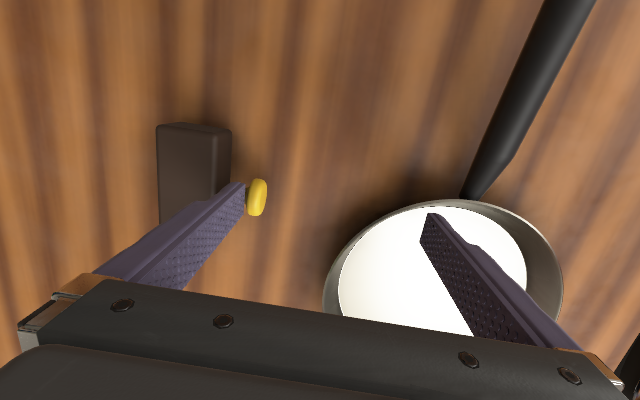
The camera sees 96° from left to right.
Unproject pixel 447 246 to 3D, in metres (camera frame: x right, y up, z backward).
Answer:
(0.072, -0.026, -0.165)

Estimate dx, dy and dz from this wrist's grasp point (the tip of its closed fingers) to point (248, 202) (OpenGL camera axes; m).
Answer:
(-0.060, 0.008, 0.003)

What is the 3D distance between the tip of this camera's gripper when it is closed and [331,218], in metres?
0.039

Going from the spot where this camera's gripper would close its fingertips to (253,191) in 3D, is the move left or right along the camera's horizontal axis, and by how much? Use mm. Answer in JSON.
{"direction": "left", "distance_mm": 57}

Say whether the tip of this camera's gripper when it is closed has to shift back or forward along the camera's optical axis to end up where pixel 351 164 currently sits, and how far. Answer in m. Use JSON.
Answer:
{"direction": "forward", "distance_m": 0.023}

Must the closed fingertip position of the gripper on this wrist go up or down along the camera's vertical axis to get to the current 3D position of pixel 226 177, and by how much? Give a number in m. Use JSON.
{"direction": "up", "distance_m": 0.027}

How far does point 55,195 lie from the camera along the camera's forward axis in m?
0.254

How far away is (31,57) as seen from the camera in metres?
0.218

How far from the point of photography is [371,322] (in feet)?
0.248

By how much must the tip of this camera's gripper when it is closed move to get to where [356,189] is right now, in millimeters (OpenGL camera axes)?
(20, 18, -29)

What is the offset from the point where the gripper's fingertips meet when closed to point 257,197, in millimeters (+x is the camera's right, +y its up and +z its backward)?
(-54, 11, 3)

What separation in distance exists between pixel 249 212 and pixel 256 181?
2.3 centimetres

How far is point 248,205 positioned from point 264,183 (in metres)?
0.021

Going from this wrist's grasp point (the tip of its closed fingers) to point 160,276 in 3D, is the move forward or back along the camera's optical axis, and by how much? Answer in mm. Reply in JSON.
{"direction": "back", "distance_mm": 102}

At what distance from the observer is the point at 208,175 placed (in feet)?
0.671

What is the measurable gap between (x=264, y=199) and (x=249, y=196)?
0.019 metres

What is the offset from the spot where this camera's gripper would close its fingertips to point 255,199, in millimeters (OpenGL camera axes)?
(-55, 10, 3)

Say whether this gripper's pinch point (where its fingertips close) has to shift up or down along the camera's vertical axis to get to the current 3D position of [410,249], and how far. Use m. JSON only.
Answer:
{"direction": "down", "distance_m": 0.033}

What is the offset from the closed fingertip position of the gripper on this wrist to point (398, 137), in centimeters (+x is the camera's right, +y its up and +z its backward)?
(5.0, 5.7, -1.4)

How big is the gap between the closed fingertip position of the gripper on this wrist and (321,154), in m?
0.051
